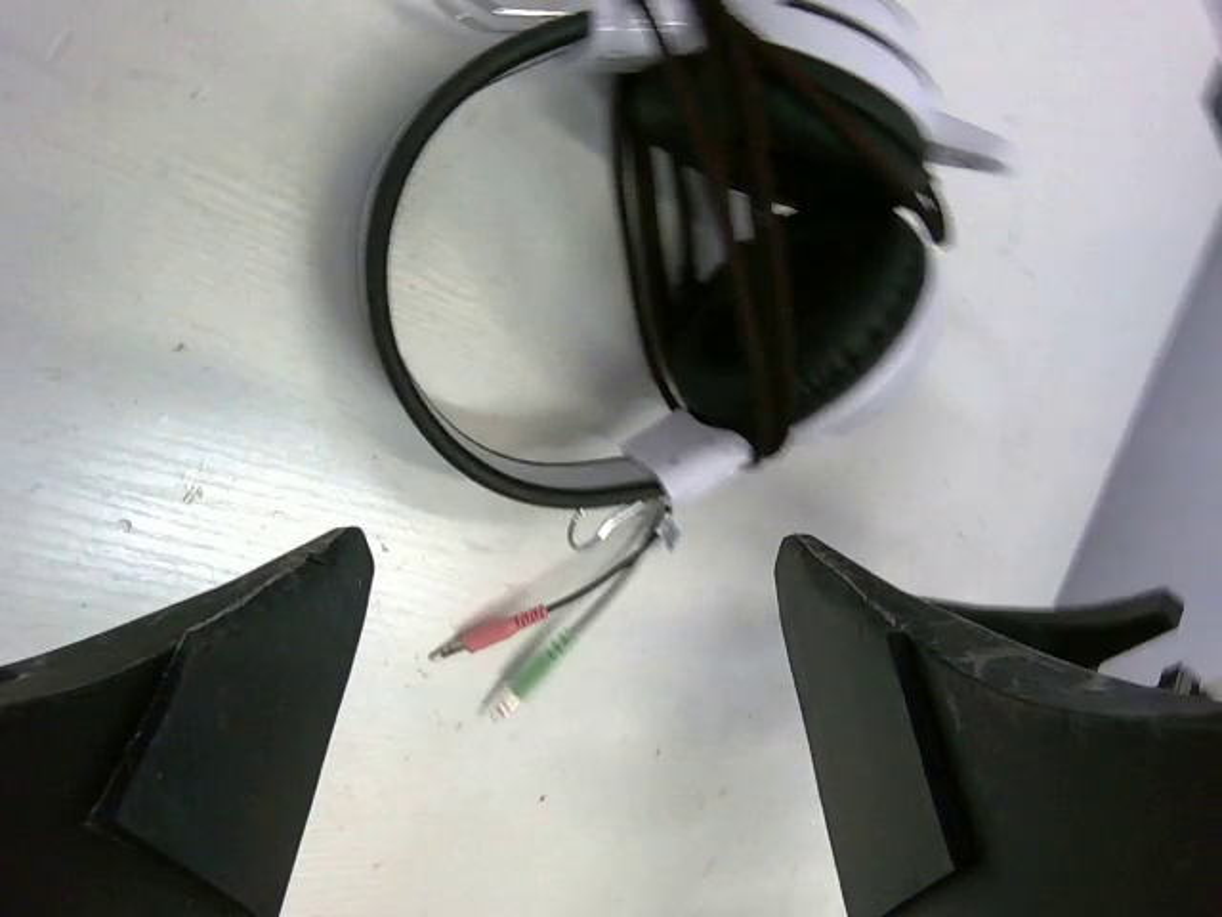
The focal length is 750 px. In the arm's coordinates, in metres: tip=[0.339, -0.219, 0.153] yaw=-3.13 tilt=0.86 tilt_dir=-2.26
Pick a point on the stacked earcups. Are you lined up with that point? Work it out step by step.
Stacked earcups: pixel (850, 316)
Where the gripper would land if lowered vertically: (344, 430)
Gap right in the picture ~ 0.127 m
Gap up in the picture ~ 0.039 m
Picture right, in the arm's axes = (cos(yaw), sin(yaw)) = (cos(-3.13), sin(-3.13)) = (-1.000, -0.012)
Picture up, in the arm's axes = (-sin(yaw), cos(yaw)) = (0.012, -1.000)
Move = gap right * picture right + gap up * picture up = 0.127 * (-1.000, -0.012) + 0.039 * (0.012, -1.000) = (-0.127, -0.041) m
Goal = tip + move = (0.339, -0.219) + (-0.127, -0.041) = (0.212, -0.260) m
Length of the move = sqrt((-0.127)**2 + (-0.041)**2) = 0.133 m
Lined up (within 0.02 m)? 0.133 >= 0.02, so no
